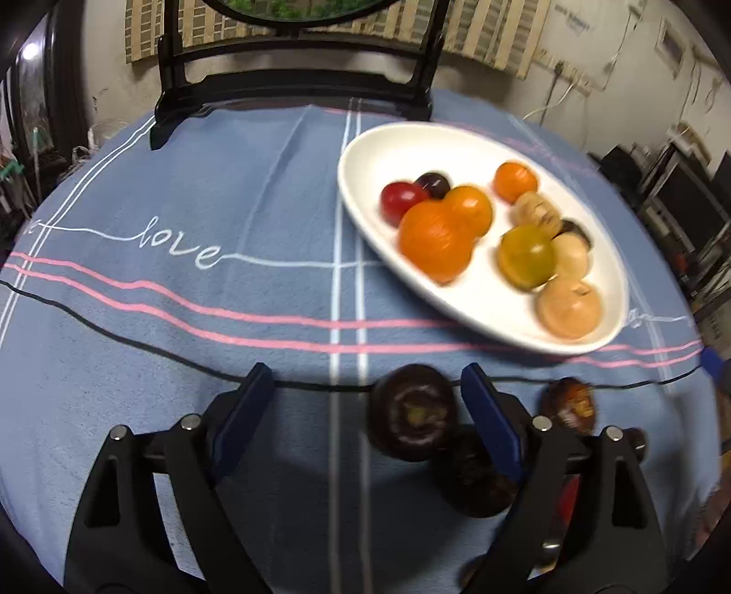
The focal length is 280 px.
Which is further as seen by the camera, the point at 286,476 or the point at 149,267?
the point at 149,267

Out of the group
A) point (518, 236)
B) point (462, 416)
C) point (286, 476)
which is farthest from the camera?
point (518, 236)

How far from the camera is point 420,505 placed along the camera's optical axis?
95 mm

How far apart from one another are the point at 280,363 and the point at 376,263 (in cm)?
7.9

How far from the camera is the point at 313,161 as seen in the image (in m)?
0.23

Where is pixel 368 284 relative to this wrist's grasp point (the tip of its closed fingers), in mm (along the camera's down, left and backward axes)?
(-38, -2, -26)

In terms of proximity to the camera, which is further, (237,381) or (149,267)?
(149,267)

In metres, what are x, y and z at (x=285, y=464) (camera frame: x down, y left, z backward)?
(0.074, 0.034, -0.099)

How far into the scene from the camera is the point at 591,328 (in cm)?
12.6

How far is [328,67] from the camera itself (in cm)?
72.9

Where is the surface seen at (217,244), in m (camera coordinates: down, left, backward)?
(-0.028, 0.092, -0.157)

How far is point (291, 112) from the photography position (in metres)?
0.29

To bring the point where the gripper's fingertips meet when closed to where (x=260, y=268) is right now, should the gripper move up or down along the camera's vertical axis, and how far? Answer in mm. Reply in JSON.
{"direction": "up", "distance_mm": 47}

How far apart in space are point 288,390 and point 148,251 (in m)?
0.13

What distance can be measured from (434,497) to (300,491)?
0.06 m

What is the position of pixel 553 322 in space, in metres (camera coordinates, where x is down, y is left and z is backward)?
(0.019, -0.109, -0.136)

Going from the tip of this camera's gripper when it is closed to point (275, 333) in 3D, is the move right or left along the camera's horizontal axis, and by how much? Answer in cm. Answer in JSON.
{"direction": "left", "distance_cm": 4.4}

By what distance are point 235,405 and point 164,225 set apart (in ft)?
0.50

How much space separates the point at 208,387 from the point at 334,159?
0.21 metres

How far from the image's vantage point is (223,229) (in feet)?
0.54

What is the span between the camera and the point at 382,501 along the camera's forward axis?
0.312 ft

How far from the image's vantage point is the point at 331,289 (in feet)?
0.50

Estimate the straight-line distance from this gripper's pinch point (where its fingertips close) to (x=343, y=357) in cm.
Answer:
1.1

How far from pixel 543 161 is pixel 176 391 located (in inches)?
18.59

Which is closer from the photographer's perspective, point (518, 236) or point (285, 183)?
point (518, 236)

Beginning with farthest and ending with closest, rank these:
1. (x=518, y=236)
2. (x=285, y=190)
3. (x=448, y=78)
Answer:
(x=448, y=78) > (x=285, y=190) > (x=518, y=236)

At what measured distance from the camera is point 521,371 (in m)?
0.14
